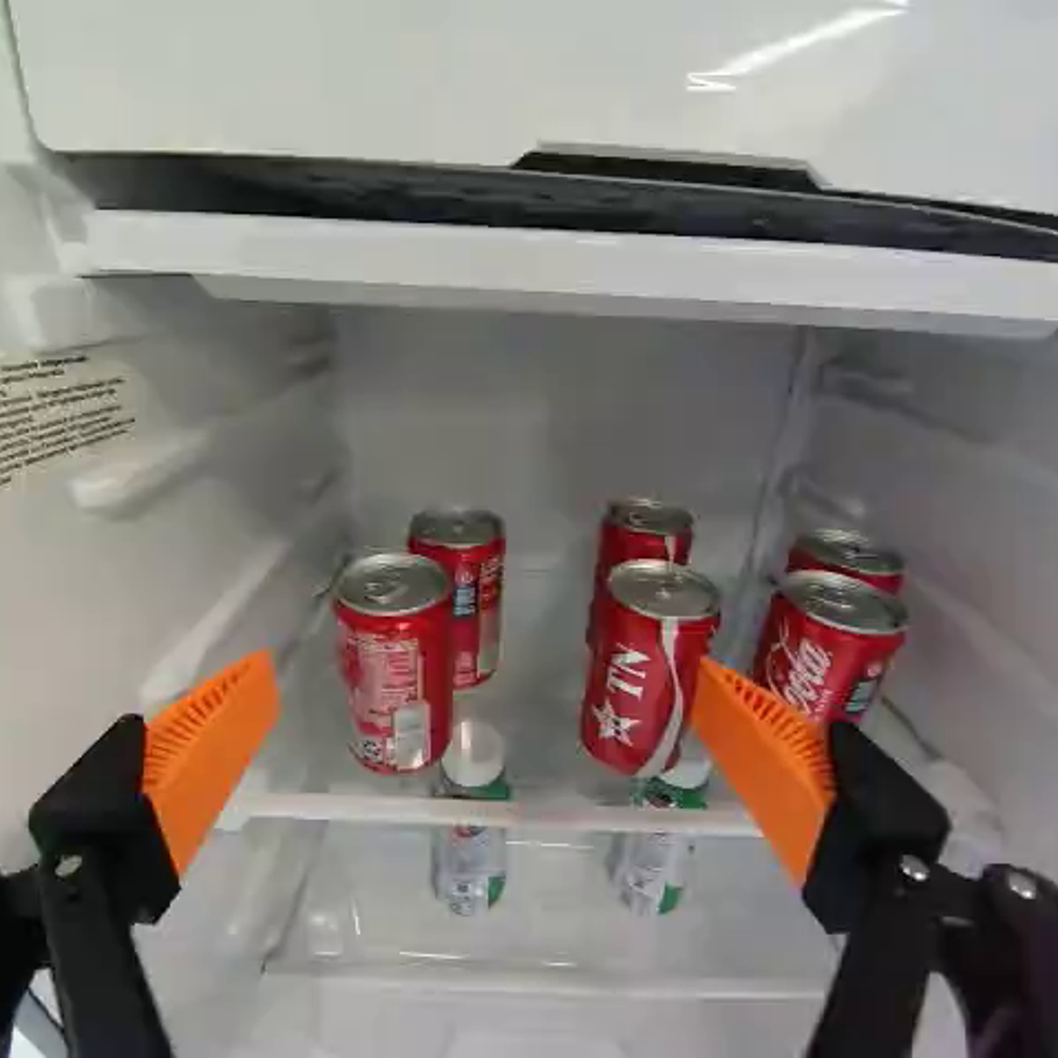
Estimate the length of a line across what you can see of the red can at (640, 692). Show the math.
Physical size ~ 11.0 cm
Edges: (622, 771), (672, 564)
Size in pixels = sqrt((672 - 622)**2 + (771 - 564)**2) = 213 px
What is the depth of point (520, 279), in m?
0.16
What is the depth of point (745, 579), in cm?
48.4
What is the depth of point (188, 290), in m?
0.22
